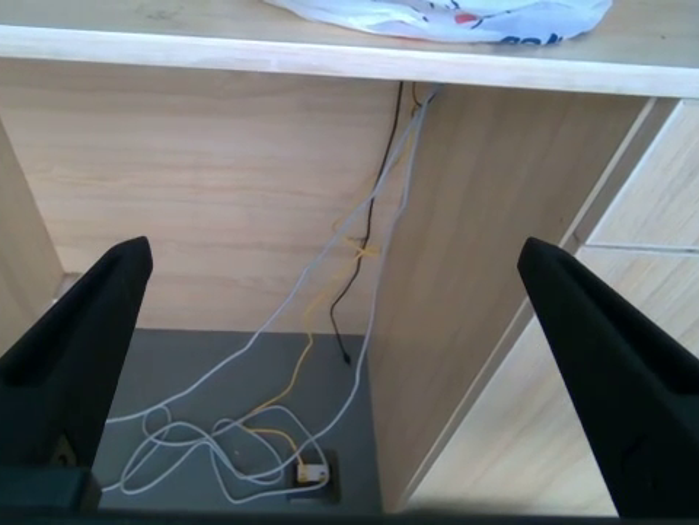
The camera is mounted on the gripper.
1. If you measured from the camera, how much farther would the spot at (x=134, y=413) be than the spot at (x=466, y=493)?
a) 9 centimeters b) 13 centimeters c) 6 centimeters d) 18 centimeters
d)
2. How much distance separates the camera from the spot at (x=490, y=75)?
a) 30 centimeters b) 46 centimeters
a)
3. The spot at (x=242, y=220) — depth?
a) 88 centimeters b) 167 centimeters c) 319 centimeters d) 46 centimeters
a)
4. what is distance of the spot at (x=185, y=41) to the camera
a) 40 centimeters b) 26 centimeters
b)
